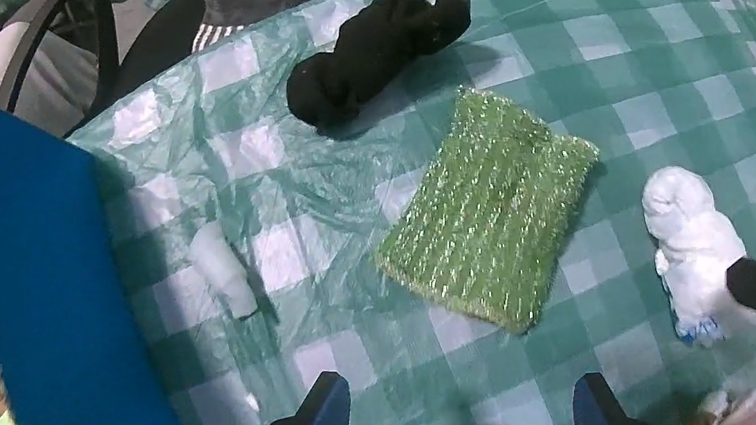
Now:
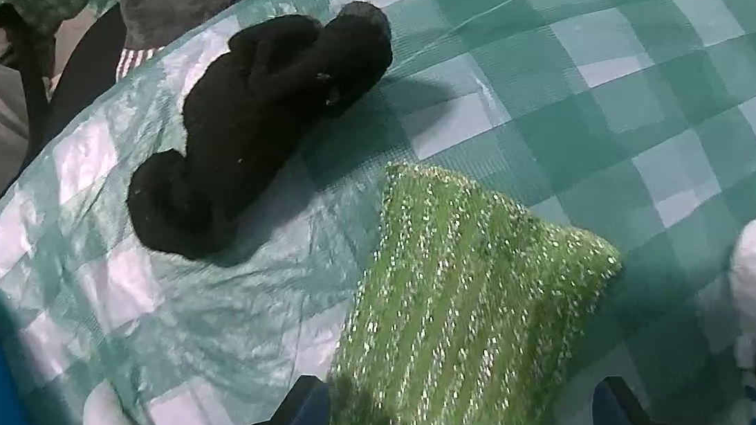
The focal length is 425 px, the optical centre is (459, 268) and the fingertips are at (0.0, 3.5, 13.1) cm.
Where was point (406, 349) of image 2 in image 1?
[464, 189]
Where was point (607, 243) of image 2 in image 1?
[593, 145]
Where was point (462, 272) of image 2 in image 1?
[503, 146]
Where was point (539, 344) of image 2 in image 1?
[549, 195]
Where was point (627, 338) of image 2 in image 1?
[610, 215]
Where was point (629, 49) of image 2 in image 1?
[614, 40]
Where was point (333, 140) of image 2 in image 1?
[423, 72]
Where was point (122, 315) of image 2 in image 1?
[248, 170]
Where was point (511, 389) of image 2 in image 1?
[531, 221]
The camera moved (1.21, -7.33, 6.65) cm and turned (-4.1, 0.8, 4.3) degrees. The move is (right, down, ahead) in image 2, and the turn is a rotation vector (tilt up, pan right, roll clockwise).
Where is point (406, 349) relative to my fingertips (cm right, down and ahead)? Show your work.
In image 1: (464, 189)
Lens distortion: small
Without the rotation = (464, 189) rotated by (4.1, -0.8, -4.3) degrees = (451, 157)
Parallax in y = 157 − 349 = -192 px
Pixels from centre = 157 − 268 = -111 px
Depth = (focal length × move down − pixels from centre × move ahead) / parallax = (425 × (-7.33) − (-111) × 6.65) / (-192) = (-3115.25 − (-738.15)) / (-192) = -2377.1 / (-192) = 12.4 cm
Right of the camera = (x − centre x) × depth / focal length = (406 − 459) × 12.4 / 425 = -1.5 cm
Down from the camera = (y − centre y) × depth / focal length = (349 − 268) × 12.4 / 425 = 2.4 cm
From the fingertips = (right, down, depth) − fingertips = (-1.5, 2.4, 12.4) − (0.0, 3.5, 13.1) = (-1.5, -1.1, -0.7) cm
Between the fingers? maybe
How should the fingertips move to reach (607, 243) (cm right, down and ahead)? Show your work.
In image 1: (593, 145)
Lens distortion: too large to triangulate
Depth ≈ 13.2 cm
Right of the camera ≈ 4.8 cm
Down from the camera ≈ -0.8 cm
From the fingertips = (right, down, depth) − fingertips = (4.8, -0.8, 13.2) − (0.0, 3.5, 13.1) = (4.8, -4.3, 0.1) cm
Between the fingers? no
